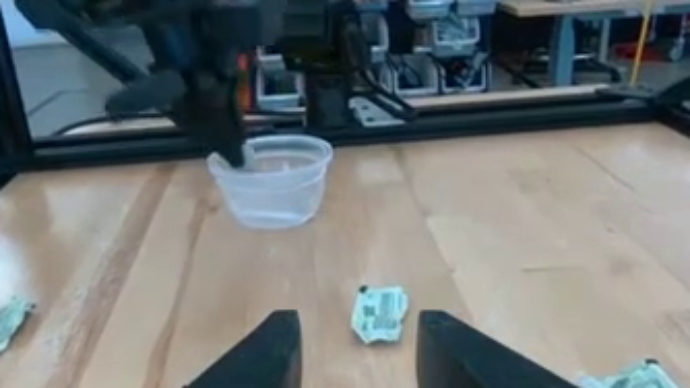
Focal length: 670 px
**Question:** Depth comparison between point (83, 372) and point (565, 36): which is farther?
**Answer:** Point (565, 36).

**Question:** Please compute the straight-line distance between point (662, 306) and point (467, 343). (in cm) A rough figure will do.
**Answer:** Straight line: 38 cm.

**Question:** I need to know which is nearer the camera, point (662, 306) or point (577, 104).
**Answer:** It's point (662, 306).

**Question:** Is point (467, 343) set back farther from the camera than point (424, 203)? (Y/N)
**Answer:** N

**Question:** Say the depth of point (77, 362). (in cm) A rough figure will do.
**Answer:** The camera is 39 cm from point (77, 362).

